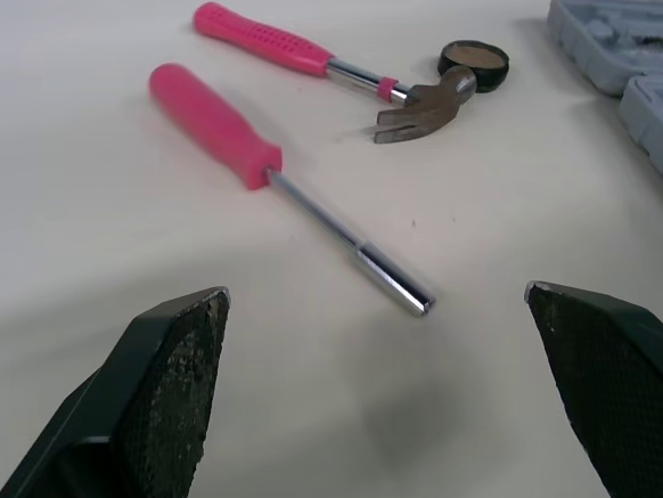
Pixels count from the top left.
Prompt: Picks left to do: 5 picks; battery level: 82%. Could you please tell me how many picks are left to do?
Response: There are 5 picks left to do.

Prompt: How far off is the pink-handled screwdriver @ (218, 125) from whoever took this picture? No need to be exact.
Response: about 18 cm

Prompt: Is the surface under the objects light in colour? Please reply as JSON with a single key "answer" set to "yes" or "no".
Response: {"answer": "yes"}

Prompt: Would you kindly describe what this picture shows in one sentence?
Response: A screwdriver and a claw hammer, both with pink handles, lie on a table beyond two dark gripper fingers, with a round black object by the hammer head and part of a case at the upper right.

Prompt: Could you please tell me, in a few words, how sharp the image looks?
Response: Slightly soft and blurry

